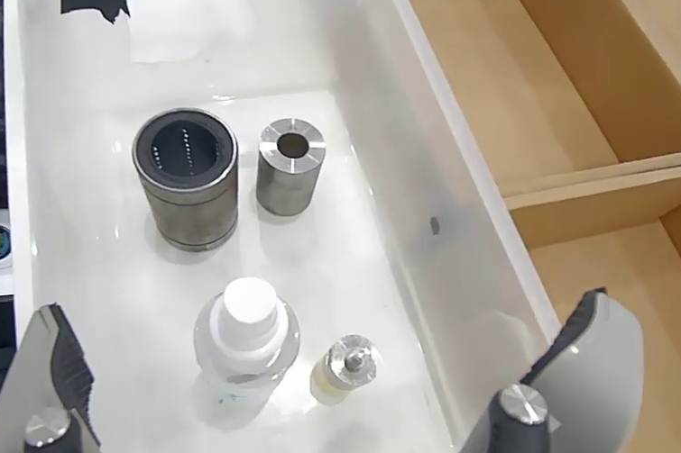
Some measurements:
Q1. how wide the bushing located at (289, 165) is?
A1. 3.4 centimetres

Q2. Give the true size of the bushing located at (289, 165) along its longest axis.
A2. 6.0 centimetres

Q3. What distance is the bearing located at (186, 180) from the camera at?
A3. 20.5 centimetres

Q4. Not the pixel distance, the real one: how far is the bearing located at (186, 180) from the bushing located at (289, 165)?
A4. 5.9 centimetres

Q5. I want to know how far the bushing located at (289, 165) is from the camera.
A5. 23.6 centimetres

